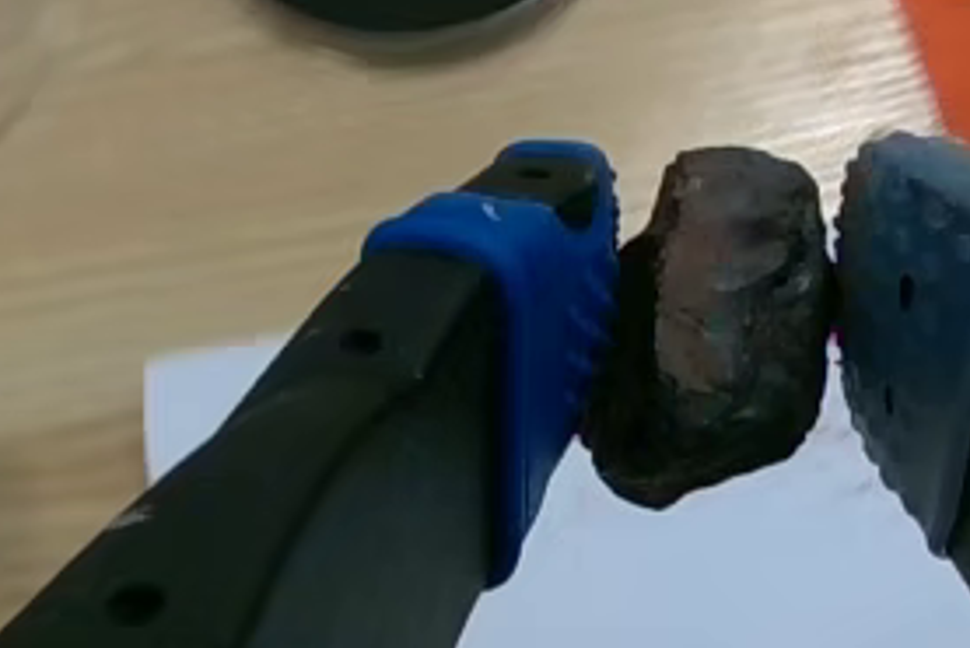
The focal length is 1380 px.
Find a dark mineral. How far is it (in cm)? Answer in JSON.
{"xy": [705, 316], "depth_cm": 13.5}
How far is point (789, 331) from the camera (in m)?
0.138
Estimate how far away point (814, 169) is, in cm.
27.4
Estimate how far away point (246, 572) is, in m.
0.079
